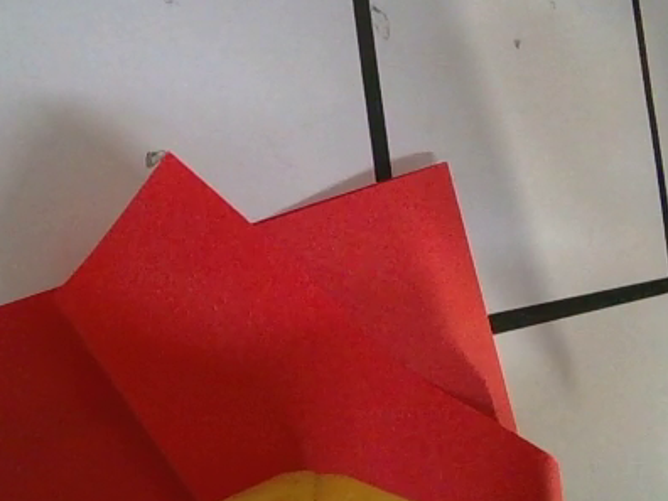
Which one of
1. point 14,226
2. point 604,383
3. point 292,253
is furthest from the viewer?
point 604,383

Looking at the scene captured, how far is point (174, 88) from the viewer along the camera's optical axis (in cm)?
9.2

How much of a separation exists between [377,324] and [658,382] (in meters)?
0.096

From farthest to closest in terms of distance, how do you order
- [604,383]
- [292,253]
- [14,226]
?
[604,383] > [292,253] > [14,226]

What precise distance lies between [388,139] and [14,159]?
62 mm

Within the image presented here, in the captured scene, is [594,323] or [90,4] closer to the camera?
[90,4]

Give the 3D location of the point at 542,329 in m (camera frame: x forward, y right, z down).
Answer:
(0.138, 0.042, 0.016)

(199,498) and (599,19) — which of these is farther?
(599,19)

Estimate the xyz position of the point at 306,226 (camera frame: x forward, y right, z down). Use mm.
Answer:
(102, -4, -4)

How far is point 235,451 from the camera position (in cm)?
8.8

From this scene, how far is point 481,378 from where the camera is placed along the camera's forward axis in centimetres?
12.2

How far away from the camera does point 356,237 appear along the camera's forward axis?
10.7 cm

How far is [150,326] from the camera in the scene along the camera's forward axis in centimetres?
8.3

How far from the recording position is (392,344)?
0.357ft

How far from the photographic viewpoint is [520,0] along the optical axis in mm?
146

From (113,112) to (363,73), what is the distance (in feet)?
0.151

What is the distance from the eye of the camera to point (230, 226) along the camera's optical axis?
0.090 meters

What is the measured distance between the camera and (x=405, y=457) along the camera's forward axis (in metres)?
0.105

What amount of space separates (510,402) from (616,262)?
5.1 cm

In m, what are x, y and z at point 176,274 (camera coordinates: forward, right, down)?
(0.085, -0.020, 0.003)

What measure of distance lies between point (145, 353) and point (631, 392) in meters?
0.122

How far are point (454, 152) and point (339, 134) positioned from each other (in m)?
0.028

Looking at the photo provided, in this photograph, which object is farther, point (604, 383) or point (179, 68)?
point (604, 383)
